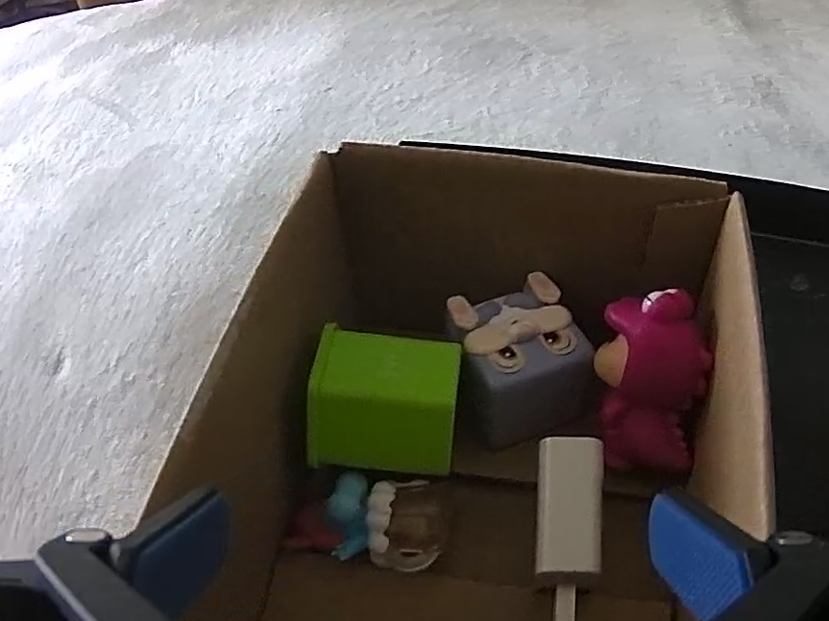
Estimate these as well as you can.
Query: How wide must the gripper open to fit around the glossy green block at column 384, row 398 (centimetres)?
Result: 4.8 centimeters
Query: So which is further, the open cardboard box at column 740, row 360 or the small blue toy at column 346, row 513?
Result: the small blue toy
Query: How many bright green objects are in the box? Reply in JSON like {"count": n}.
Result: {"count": 1}
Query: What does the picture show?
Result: An open cardboard box on a pale, textured surface holds a green container, a grey-blue cube with an animal face, a magenta dinosaur-like figure, a white device with a cable and some small toys, with two blue-padded gripper fingers in front.
